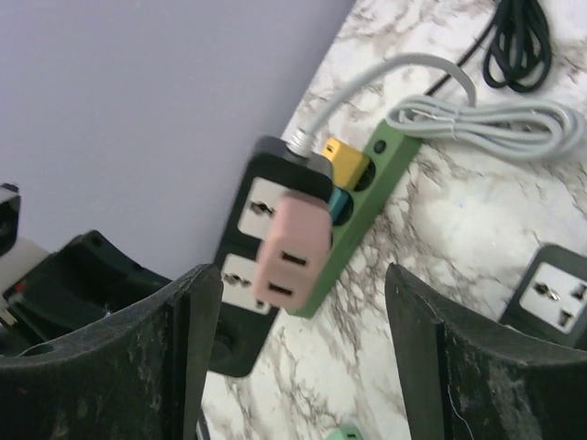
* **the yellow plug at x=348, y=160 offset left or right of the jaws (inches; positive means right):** 1.6
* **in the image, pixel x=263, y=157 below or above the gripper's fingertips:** above
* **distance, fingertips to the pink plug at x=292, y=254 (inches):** 0.8
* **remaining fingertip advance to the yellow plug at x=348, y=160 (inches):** 9.1
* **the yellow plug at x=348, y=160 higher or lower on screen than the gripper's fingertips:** higher
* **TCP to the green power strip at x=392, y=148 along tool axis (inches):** 9.5
